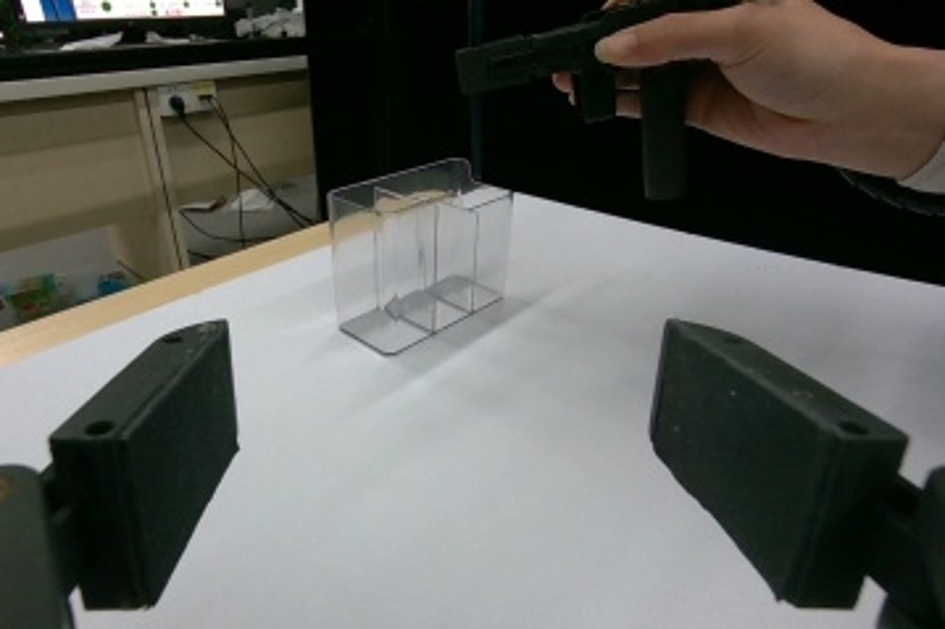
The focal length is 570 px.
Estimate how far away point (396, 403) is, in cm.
33.8
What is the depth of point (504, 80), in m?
0.317
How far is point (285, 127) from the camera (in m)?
1.650
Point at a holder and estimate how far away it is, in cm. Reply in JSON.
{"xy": [414, 251], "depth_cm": 35.9}
